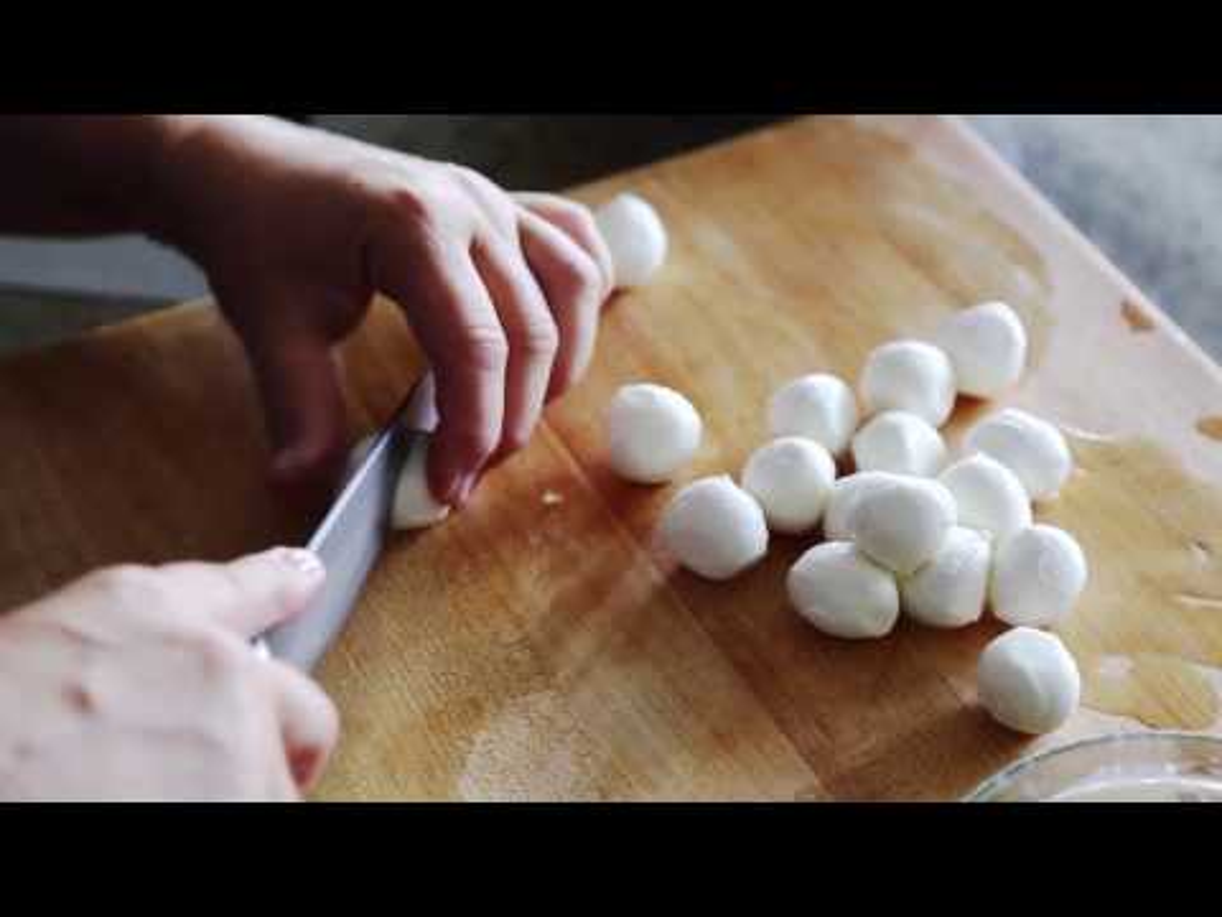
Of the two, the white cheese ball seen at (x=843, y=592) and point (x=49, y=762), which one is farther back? white cheese ball seen at (x=843, y=592)
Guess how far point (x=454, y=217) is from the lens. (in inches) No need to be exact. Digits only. 25
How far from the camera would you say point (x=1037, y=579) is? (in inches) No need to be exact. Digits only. 23
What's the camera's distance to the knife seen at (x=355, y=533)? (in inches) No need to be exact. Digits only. 23
